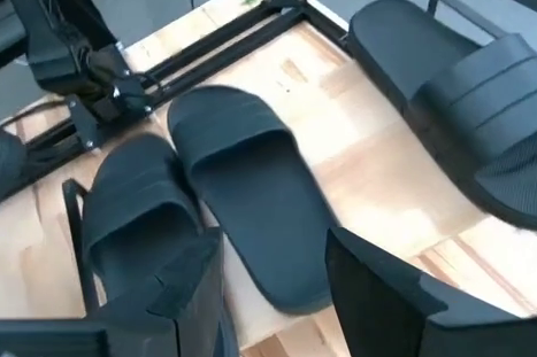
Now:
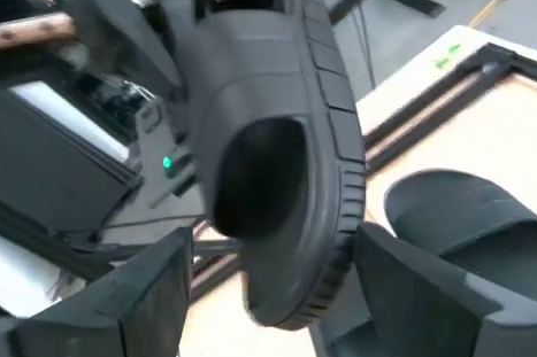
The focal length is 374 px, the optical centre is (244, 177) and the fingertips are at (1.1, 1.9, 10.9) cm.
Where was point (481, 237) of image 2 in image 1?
[239, 142]
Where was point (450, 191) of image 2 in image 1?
[223, 104]
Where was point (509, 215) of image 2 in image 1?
[265, 125]
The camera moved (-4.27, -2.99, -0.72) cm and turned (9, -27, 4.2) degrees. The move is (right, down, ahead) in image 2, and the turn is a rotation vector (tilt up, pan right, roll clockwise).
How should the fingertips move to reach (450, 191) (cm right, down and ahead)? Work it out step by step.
Same point in image 1: (223, 104)
Lens distortion: small
Corrected for the turn = (223, 104) rotated by (-9, 27, -4.2) degrees = (404, 156)
Parallax in x = 404 - 450 = -46 px
Pixels from centre = 404 - 244 = 160 px
Depth = (focal length * move right - pixels from centre * move ahead) / parallax = (374 * (-4.27) - 160 * (-0.72)) / (-46) = (-1596.98 - (-115.2)) / (-46) = -1481.78 / (-46) = 32.2 cm
Right of the camera = (x - centre x) * depth / focal length = (450 - 244) * 32.2 / 374 = 17.7 cm
Down from the camera = (y - centre y) * depth / focal length = (191 - 177) * 32.2 / 374 = 1.2 cm
From the fingertips = (right, down, depth) - fingertips = (17.7, 1.2, 32.2) - (1.1, 1.9, 10.9) = (16.6, -0.7, 21.3) cm
Is that point where the fingertips would close? no
